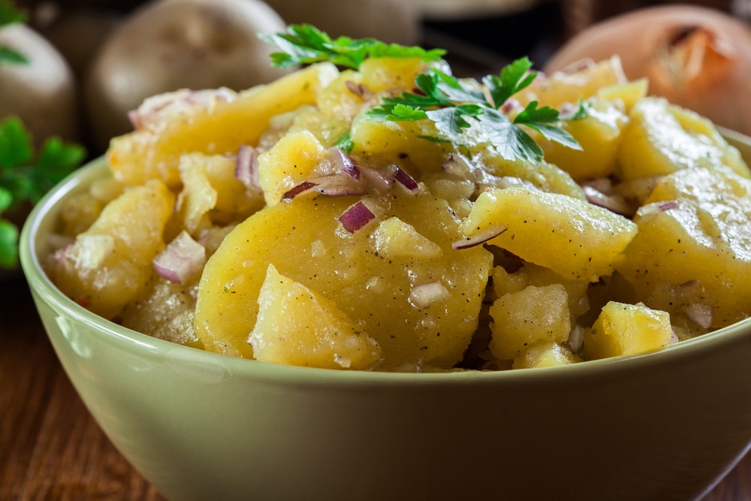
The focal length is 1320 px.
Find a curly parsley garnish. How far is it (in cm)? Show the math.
Position in the image: (438, 92)
Edges: (260, 36), (580, 146)
Span in the image = sqrt((580 - 260)^2 + (146 - 36)^2) = 338 px
Actual span ≈ 7.1 cm
Depth = focal length * actual span / span in the image = 1320 * 7.1 / 338 = 27.7 cm
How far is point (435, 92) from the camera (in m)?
0.275
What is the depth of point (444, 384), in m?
0.225
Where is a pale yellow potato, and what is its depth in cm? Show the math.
Position in the image: (116, 250)
Edges: (76, 301), (165, 185)
Span in the image = sqrt((165 - 76)^2 + (301 - 185)^2) = 146 px
Actual span ≈ 3.1 cm
Depth = focal length * actual span / span in the image = 1320 * 3.1 / 146 = 28.0 cm
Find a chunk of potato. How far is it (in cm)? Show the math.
Position in the image: (351, 276)
Edges: (207, 267), (484, 285)
Span in the image = sqrt((484 - 207)^2 + (285 - 267)^2) = 278 px
Actual span ≈ 5.2 cm
Depth = focal length * actual span / span in the image = 1320 * 5.2 / 278 = 24.7 cm
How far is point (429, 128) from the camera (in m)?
0.268
